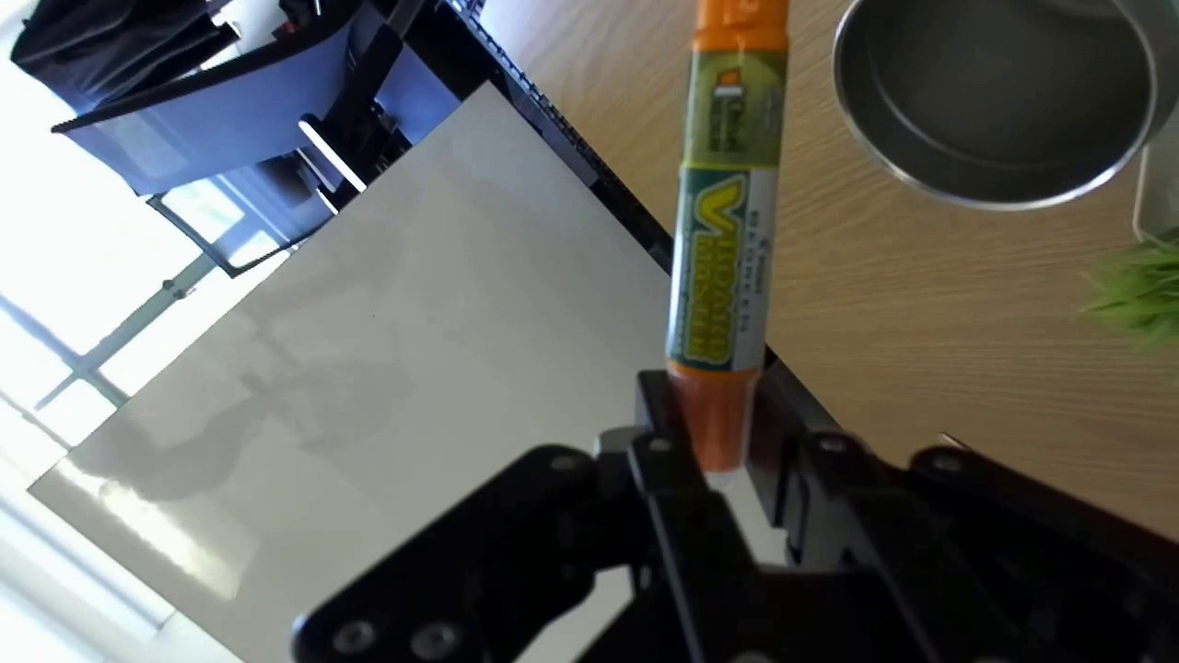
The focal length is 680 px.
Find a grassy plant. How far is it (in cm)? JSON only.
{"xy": [1136, 277], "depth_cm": 24.6}
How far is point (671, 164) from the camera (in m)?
0.558
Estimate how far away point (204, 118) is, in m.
1.305
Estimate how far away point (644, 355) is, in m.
0.880
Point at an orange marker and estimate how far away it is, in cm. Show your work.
Location: (742, 42)
Edges: (675, 236), (771, 244)
Apparent size = sqrt((771 - 675)**2 + (244 - 236)**2) = 96 px
Actual size ~ 2.0 cm
Distance = focal length * actual size / apparent size = 680 * 2.0 / 96 = 14.2 cm
